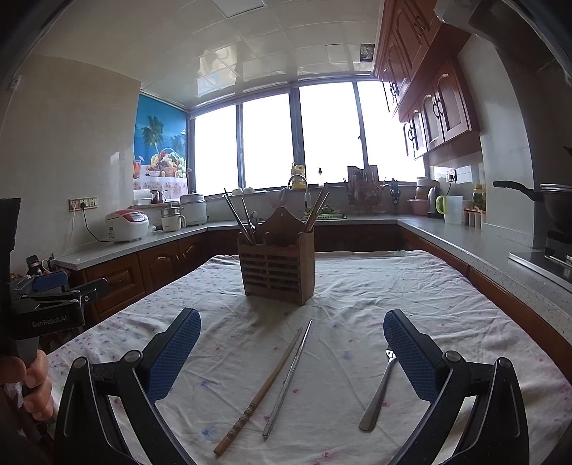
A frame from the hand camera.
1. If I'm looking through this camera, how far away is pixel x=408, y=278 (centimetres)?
48.0 centimetres
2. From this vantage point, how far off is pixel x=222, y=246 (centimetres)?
166.1 centimetres
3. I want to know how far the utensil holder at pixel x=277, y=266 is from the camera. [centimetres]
41.6 centimetres
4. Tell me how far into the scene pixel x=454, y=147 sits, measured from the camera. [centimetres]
95.7 centimetres
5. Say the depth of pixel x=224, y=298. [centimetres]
45.1 centimetres
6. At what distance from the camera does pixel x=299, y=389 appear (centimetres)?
20.1 centimetres
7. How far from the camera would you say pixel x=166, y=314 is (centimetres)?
37.3 centimetres
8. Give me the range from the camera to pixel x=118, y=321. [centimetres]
32.6 centimetres
